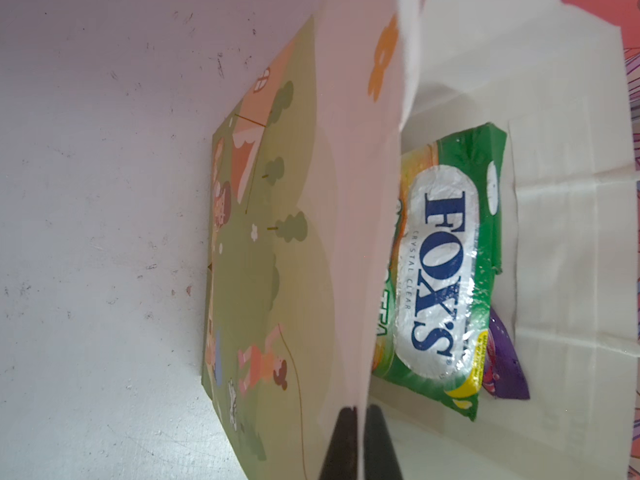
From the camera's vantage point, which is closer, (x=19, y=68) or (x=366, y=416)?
(x=366, y=416)

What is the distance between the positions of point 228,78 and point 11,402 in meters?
0.298

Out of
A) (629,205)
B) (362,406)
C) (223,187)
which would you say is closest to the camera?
(362,406)

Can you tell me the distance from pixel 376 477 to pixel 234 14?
38.0cm

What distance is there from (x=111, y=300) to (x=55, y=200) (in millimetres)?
83

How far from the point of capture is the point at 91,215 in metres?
0.284

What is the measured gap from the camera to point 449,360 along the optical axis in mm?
153

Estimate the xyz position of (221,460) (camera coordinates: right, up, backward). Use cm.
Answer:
(-8.9, -19.1, -31.2)

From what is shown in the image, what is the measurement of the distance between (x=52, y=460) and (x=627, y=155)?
1.387 feet

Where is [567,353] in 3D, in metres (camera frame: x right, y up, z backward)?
(0.139, -0.059, -0.169)

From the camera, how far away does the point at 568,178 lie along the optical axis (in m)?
0.168

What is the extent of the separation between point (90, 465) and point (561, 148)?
0.393 meters

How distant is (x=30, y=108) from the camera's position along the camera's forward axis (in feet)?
0.894

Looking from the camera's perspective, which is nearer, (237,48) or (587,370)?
(587,370)

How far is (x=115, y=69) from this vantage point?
0.965 feet

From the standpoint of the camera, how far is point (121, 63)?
0.296 metres

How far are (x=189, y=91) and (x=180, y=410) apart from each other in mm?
268

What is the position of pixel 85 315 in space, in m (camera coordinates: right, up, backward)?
(-0.183, -0.056, -0.279)

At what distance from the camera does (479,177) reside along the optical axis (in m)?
0.147

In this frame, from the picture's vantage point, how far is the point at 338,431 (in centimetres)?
8.1

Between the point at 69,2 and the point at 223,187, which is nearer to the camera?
the point at 223,187

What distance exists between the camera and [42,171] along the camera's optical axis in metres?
0.273

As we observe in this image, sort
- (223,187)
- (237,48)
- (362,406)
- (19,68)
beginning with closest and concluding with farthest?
(362,406)
(223,187)
(19,68)
(237,48)
